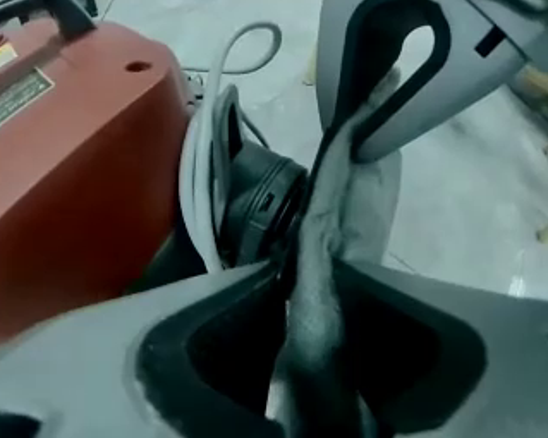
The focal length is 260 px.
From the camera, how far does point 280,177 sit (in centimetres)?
11.9

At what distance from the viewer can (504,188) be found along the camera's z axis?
1.968ft

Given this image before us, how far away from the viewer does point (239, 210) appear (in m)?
0.115

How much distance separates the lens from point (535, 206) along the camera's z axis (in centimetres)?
57.1

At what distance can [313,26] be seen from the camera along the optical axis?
93.7cm

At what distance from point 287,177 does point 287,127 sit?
590 millimetres

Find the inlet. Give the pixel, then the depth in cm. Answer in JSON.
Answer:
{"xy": [255, 206], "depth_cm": 11.4}

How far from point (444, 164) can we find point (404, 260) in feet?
1.076

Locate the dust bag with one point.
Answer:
(347, 200)

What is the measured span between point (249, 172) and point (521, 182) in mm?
919

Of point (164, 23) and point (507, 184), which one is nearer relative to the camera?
point (507, 184)

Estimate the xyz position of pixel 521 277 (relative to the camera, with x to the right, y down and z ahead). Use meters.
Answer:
(0.584, 0.192, 0.497)

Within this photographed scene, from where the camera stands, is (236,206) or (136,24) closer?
(236,206)

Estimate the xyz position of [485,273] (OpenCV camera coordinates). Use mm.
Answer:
(473, 160, 508)

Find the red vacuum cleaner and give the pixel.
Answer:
(31, 165)

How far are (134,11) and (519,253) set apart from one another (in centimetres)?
182.0

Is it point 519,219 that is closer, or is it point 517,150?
point 519,219

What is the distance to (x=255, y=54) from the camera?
81.0cm

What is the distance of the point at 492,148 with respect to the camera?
0.664m

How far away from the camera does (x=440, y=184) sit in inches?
23.85
